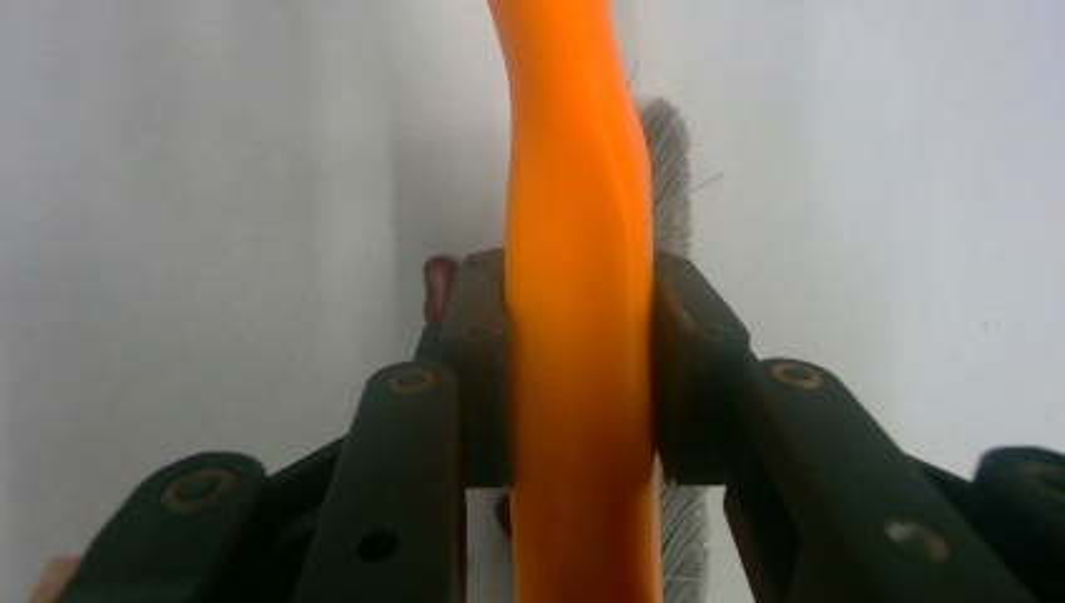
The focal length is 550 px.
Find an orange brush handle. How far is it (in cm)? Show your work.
Pixel: (578, 204)
Edges: (508, 303), (649, 298)
Size in the image = √((649 − 508)² + (303 − 298)²) = 141 px
Real size ≈ 1.9 cm
Depth = focal length × real size / size in the image = 550 × 1.9 / 141 = 7.4 cm
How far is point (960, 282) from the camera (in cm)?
17.7
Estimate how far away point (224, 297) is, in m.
0.110
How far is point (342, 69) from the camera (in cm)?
11.4
